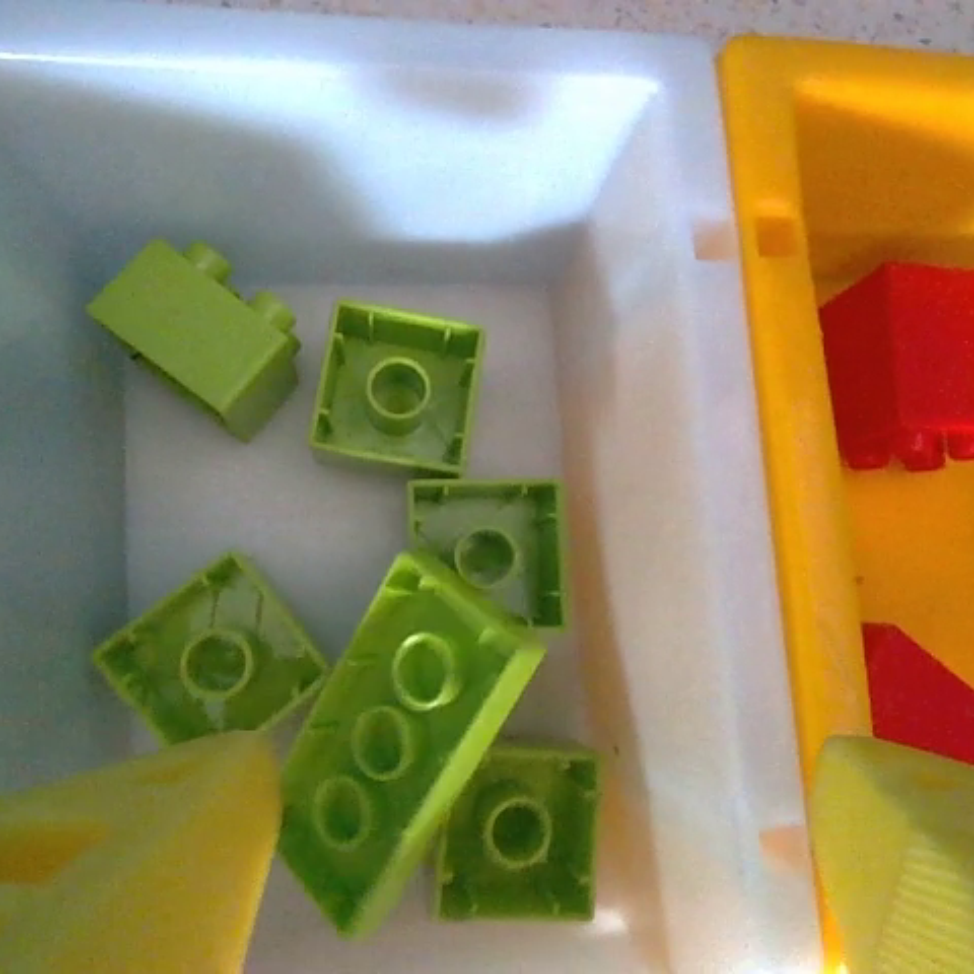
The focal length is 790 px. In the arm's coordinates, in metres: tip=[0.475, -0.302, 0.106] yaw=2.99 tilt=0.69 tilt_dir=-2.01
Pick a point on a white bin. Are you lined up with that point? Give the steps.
White bin: pixel (664, 244)
Spot straight below the gripper: (492, 735)
Gap right in the image ≈ 0.021 m
Gap up in the image ≈ 0.075 m
Image right, in the arm's axes = (cos(yaw), sin(yaw)) = (cos(2.99), sin(2.99)) = (-0.989, 0.151)
Image up, in the arm's axes = (-sin(yaw), cos(yaw)) = (-0.151, -0.989)
Move = gap right × image right + gap up × image up = 0.021 × (-0.989, 0.151) + 0.075 × (-0.151, -0.989) = (-0.032, -0.071) m
Goal = tip + move = (0.475, -0.302) + (-0.032, -0.071) = (0.443, -0.373) m
Distance to move = √((-0.032)² + (-0.071)²) = 0.078 m
Lined up (within 0.02 m)? 0.078 ≥ 0.02, so no
